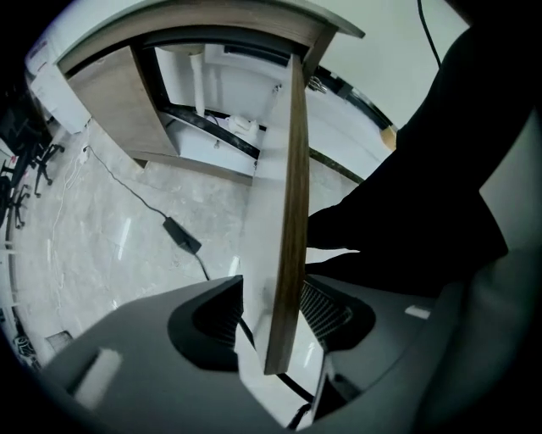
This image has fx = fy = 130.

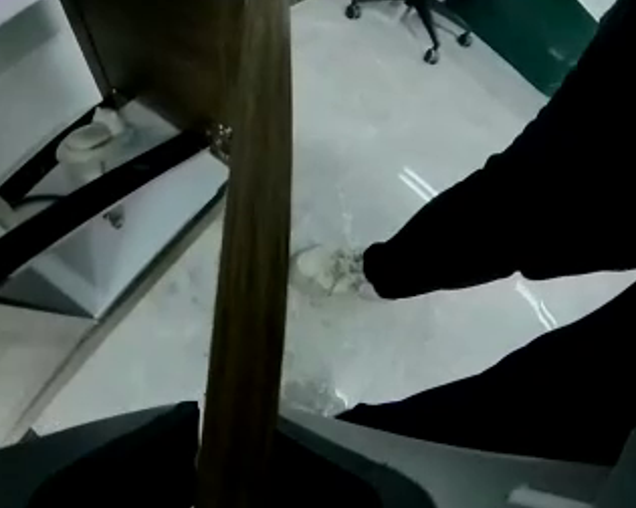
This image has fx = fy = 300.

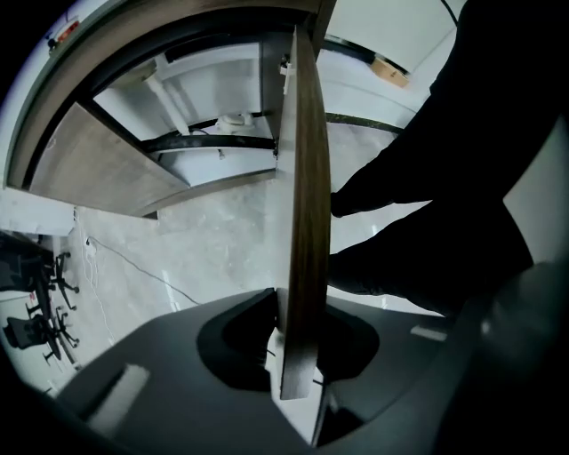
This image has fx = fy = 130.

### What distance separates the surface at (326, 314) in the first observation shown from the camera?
approximately 63 mm

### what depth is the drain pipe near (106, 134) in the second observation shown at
approximately 464 mm

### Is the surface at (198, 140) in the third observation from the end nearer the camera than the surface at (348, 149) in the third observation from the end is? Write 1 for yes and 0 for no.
1

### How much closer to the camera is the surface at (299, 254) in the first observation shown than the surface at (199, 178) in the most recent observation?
421 mm

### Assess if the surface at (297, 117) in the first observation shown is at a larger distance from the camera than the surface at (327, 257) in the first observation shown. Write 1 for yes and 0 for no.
0

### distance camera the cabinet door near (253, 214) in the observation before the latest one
approximately 89 mm

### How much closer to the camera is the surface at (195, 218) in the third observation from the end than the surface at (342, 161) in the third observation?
147 mm

